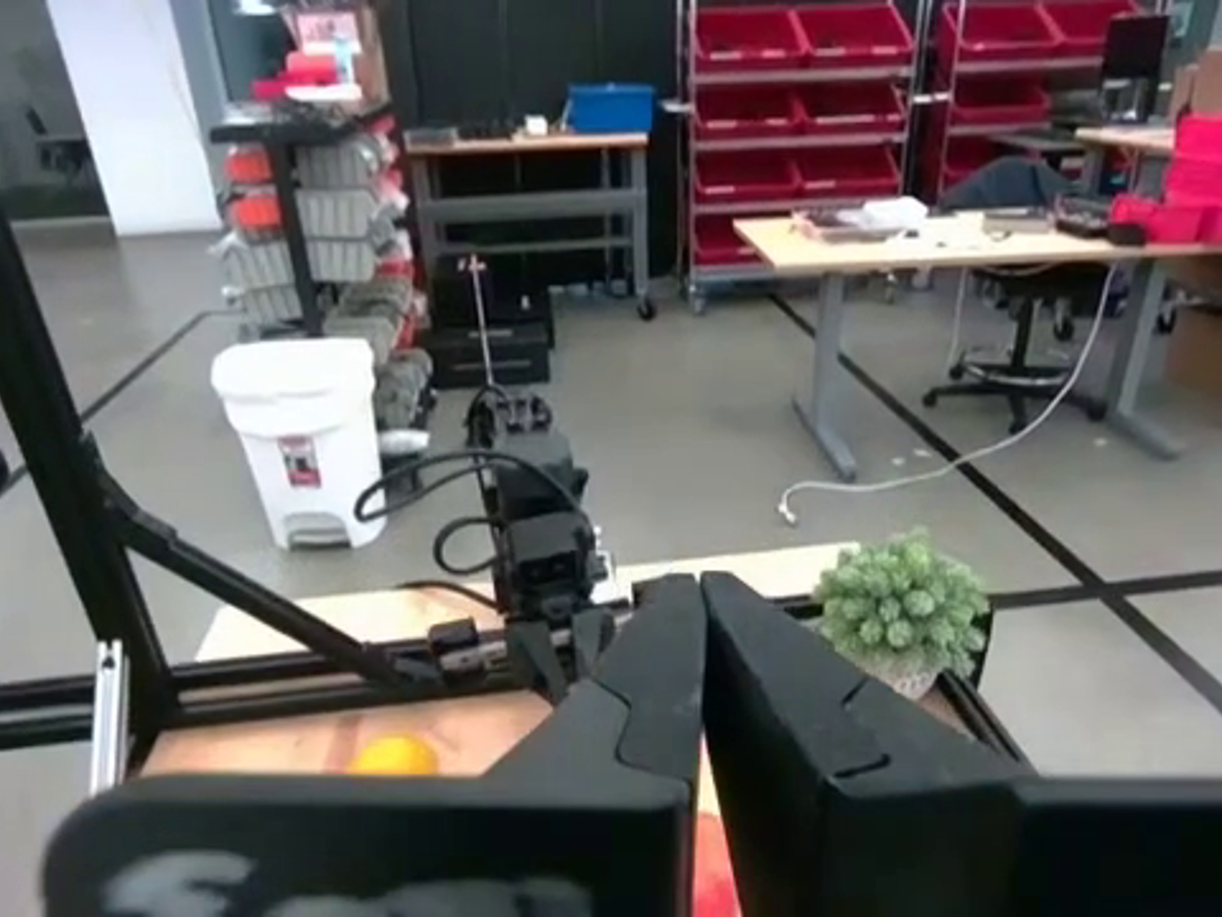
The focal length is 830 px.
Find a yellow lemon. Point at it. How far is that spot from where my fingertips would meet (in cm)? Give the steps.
Where the fingertips would meet: pixel (694, 604), depth ≈ 10.9 cm
Yellow lemon: pixel (398, 755), depth ≈ 65.1 cm
Ahead = object depth - fingertip depth = 65.1 - 10.9 = 54.2 cm
Right of the fingertips ≈ -18.2 cm
Down from the fingertips ≈ 21.3 cm
Distance = √(ahead² + right² + down²) = √(54.2² + (-18.2)² + 21.3²) = 61.0 cm
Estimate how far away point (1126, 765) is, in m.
1.699
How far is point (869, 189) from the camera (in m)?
4.306
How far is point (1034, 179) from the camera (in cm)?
307.9
